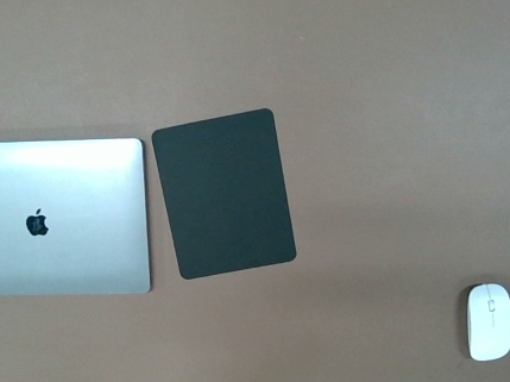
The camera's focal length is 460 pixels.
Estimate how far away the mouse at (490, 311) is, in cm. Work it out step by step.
Real span ≈ 10.8 cm
Endpoints: (490, 283), (490, 359)
Span in pixels = 359 - 283 = 76 px
Distance from the camera = focal length · real span / span in pixels = 460 · 10.8 / 76 = 65.4 cm
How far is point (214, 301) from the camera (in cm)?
65.1
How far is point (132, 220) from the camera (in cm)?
62.2
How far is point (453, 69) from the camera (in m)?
0.591
